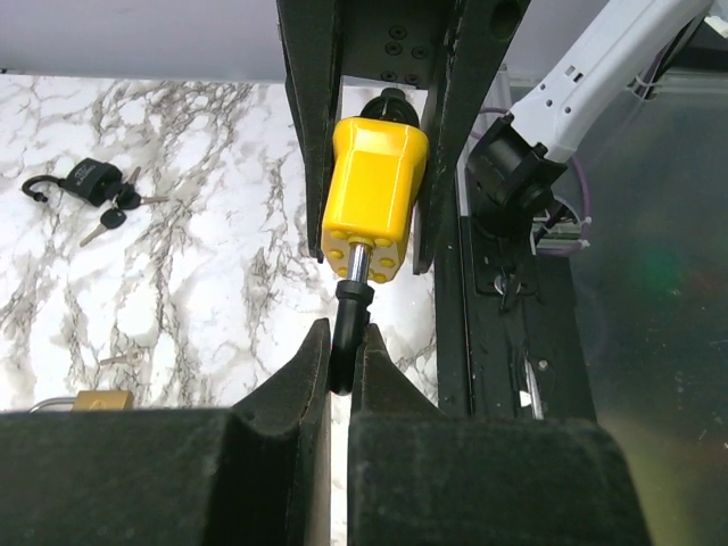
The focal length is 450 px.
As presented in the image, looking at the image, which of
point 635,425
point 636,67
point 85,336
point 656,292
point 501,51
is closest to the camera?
point 501,51

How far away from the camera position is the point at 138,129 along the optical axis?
63.0cm

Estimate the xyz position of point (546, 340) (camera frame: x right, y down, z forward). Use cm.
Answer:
(19.5, 6.8, 48.3)

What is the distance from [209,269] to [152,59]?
406mm

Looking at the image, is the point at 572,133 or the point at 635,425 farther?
the point at 635,425

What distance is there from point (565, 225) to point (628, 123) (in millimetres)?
237

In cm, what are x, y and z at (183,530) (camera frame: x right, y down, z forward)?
(-1.2, 1.7, 3.0)

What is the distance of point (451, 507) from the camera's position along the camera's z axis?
3.0 cm

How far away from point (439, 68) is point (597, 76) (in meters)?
0.308

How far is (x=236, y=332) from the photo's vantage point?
1.593 feet

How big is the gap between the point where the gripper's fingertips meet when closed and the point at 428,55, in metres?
0.107

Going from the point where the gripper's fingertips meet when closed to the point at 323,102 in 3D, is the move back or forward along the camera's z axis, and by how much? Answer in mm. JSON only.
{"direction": "back", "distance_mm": 19}

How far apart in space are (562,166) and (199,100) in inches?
20.47

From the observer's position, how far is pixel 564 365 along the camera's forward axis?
470 millimetres

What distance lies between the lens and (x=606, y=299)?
20.03 inches

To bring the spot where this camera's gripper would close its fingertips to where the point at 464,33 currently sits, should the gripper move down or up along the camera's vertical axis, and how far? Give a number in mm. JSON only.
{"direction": "up", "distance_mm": 85}

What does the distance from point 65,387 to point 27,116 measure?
433 millimetres

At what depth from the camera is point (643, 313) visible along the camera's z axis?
0.502 meters

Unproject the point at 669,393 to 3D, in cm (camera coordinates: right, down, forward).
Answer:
(31.5, 11.9, 45.9)

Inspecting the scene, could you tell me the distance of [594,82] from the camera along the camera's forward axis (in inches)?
14.87

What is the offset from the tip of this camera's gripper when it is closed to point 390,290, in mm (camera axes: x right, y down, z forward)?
(33, -5, 364)

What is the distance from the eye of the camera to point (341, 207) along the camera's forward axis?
4.78 inches

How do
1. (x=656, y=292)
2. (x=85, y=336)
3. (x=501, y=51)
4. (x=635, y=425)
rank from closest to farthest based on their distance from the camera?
(x=501, y=51), (x=635, y=425), (x=85, y=336), (x=656, y=292)

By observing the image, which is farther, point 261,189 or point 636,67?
point 261,189

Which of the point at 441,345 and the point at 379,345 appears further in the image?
the point at 441,345

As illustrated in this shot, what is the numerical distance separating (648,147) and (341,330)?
2.205 feet

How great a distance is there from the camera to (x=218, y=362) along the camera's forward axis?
1.542 ft
